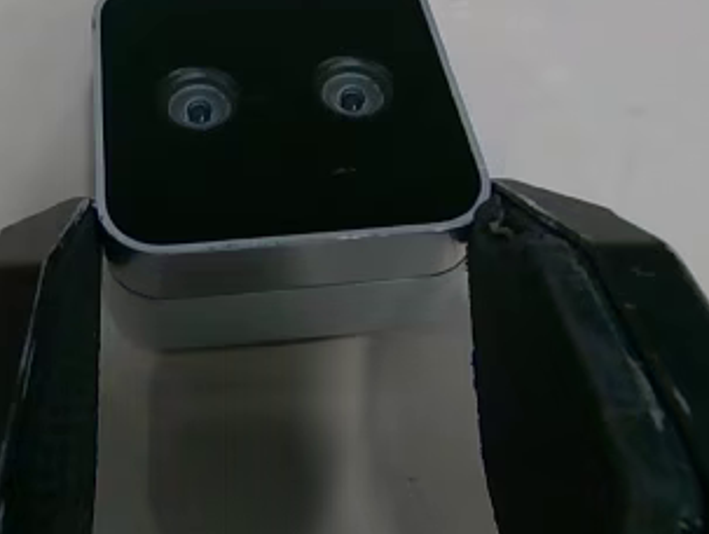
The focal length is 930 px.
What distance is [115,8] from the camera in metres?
0.105

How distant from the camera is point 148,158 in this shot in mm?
94

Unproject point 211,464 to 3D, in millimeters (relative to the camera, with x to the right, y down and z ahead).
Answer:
(-16, 22, 104)

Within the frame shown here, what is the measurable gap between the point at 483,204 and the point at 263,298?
0.081 ft

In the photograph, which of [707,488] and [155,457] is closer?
[707,488]

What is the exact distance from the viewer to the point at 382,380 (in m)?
0.113

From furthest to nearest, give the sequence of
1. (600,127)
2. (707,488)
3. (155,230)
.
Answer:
(600,127)
(155,230)
(707,488)

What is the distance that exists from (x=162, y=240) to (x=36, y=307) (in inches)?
0.83

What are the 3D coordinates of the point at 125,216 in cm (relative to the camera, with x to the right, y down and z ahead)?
(-2.3, -0.5, 9.0)

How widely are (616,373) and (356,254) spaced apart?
3.2cm

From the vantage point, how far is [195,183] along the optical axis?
93 millimetres

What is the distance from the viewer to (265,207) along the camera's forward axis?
0.303ft

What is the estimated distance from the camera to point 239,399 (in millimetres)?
108

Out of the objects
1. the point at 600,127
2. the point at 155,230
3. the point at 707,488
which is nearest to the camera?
the point at 707,488

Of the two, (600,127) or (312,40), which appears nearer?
(312,40)

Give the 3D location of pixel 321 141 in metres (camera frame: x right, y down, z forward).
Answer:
(-0.004, -0.013, 0.098)

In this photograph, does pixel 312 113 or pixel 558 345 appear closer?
pixel 558 345

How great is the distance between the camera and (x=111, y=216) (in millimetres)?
90

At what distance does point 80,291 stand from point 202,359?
3.0cm

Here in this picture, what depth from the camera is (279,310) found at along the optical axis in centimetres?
10.3

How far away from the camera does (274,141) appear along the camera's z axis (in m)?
0.097

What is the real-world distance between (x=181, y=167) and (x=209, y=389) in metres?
0.028
